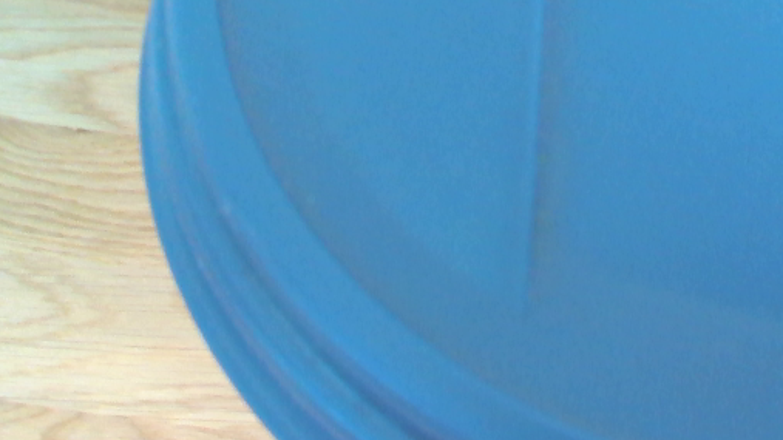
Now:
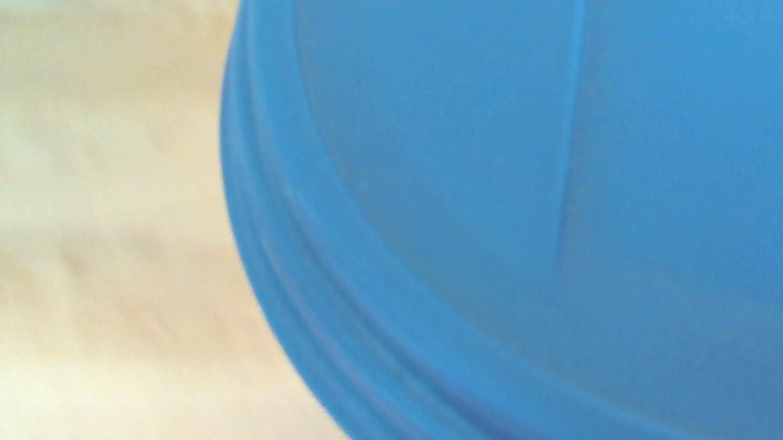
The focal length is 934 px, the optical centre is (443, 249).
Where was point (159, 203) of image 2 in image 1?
[180, 362]
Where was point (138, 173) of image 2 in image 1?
[159, 322]
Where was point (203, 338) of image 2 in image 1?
out of view
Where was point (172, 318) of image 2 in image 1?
out of view
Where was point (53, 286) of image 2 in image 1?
out of view
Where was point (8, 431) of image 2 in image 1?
out of view
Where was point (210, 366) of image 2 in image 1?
out of view
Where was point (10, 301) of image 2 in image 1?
out of view
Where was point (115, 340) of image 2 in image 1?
out of view
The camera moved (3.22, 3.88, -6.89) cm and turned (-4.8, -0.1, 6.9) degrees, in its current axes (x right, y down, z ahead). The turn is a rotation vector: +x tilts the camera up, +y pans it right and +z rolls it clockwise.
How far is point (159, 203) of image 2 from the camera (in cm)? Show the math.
Match in image 1: (180, 362)
Lens distortion: small
With the camera's turn undone = (180, 362) rotated by (4.8, 0.1, -6.9) degrees = (195, 314)
Parallax in y = 314 - 203 = 111 px
Pixels from centre = 314 - 249 = 65 px
Depth = (focal length * move down - pixels from centre * move ahead) / parallax = (934 * 3.88 - 65 * (-6.89)) / 111 = (3623.92 - (-447.85)) / 111 = 4071.77 / 111 = 36.7 cm
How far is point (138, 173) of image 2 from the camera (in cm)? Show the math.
Match in image 1: (159, 322)
Lens distortion: small
With the camera's turn undone = (159, 322) rotated by (4.8, 0.1, -6.9) degrees = (168, 277)
Parallax in y = 277 - 173 = 104 px
Pixels from centre = 277 - 249 = 28 px
Depth = (focal length * move down - pixels from centre * move ahead) / parallax = (934 * 3.88 - 28 * (-6.89)) / 104 = (3623.92 - (-192.92)) / 104 = 3816.84 / 104 = 36.7 cm
